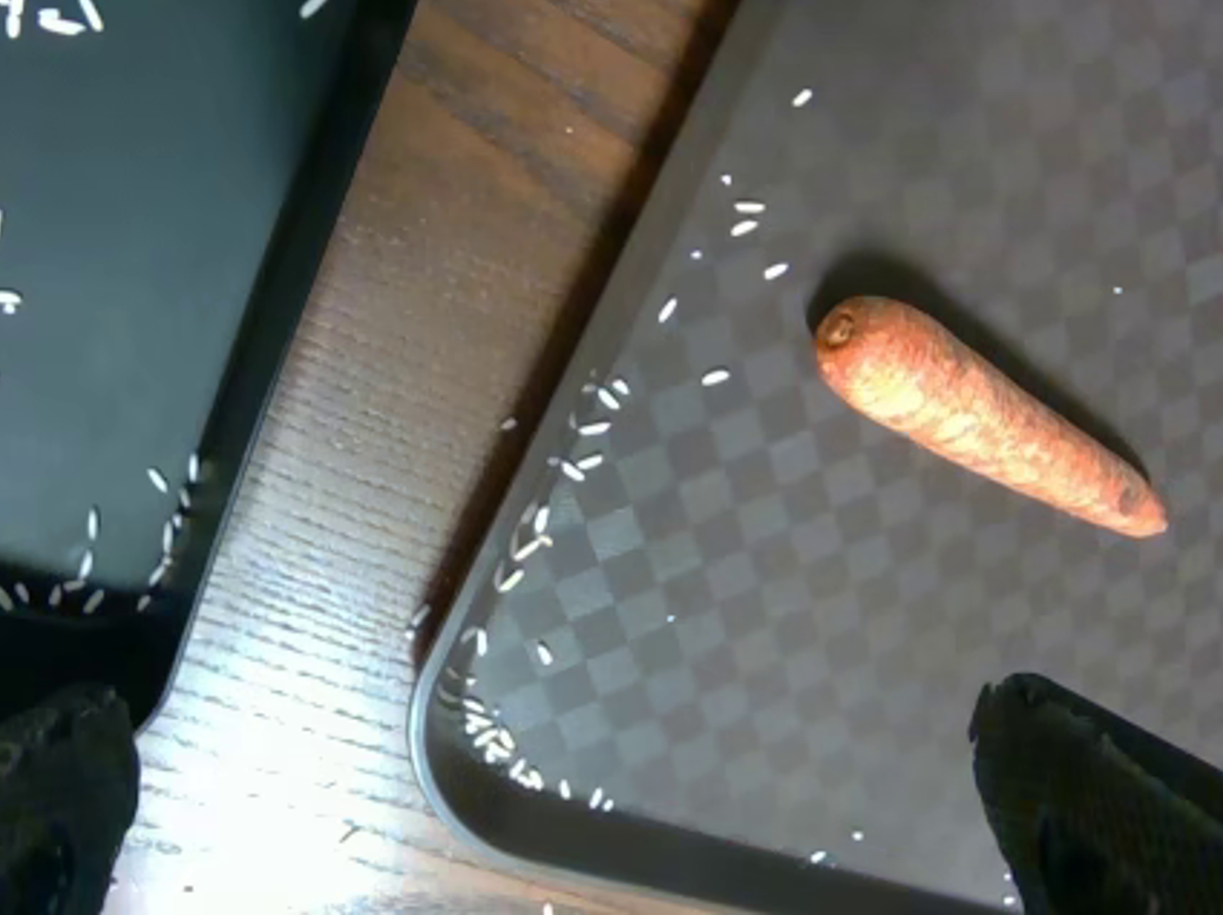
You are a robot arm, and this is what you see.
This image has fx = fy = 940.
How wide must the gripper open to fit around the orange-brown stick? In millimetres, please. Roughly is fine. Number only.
22

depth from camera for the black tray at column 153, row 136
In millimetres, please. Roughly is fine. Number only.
186

